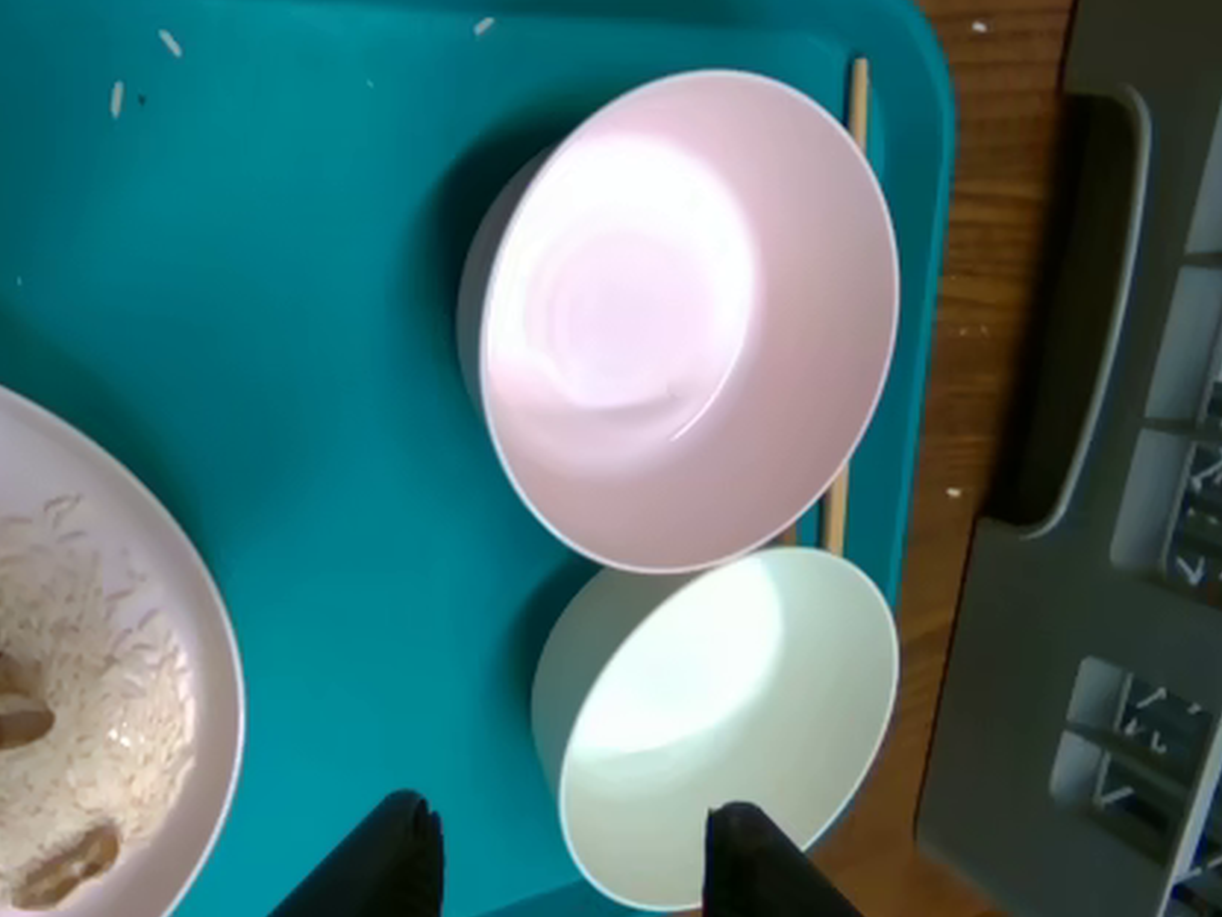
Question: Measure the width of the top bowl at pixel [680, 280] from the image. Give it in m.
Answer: 0.114 m

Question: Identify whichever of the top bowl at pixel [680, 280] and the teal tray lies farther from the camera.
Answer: The top bowl

